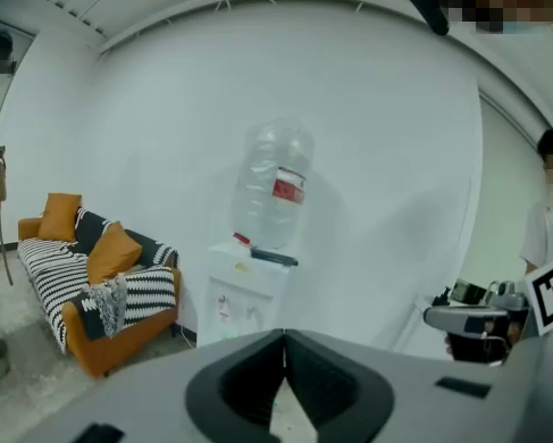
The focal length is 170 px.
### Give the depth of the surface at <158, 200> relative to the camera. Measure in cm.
Maybe 104 centimetres.

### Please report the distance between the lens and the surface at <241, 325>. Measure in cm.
About 59 centimetres.

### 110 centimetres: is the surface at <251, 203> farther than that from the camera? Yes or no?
no

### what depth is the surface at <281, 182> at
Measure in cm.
The depth is 58 centimetres.

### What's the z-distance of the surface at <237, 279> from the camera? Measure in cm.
Roughly 56 centimetres.

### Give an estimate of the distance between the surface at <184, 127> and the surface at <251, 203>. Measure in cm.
Around 87 centimetres.

